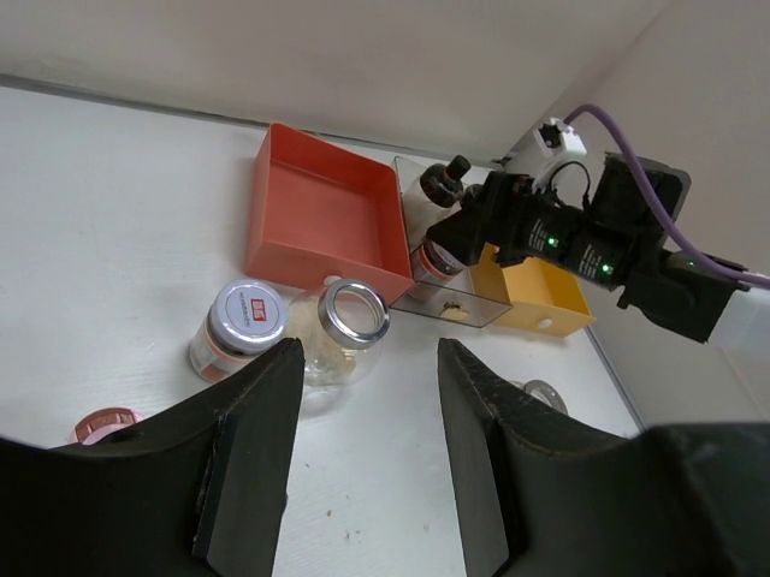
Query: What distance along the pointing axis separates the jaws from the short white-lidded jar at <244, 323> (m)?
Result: 0.137 m
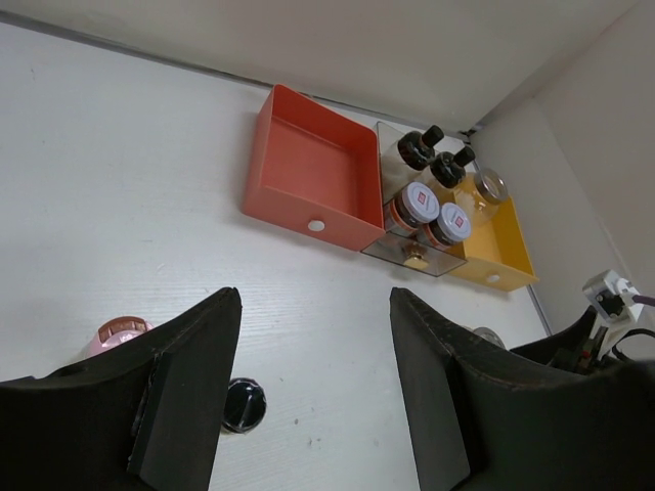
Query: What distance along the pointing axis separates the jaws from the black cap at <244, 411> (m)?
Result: 0.015 m
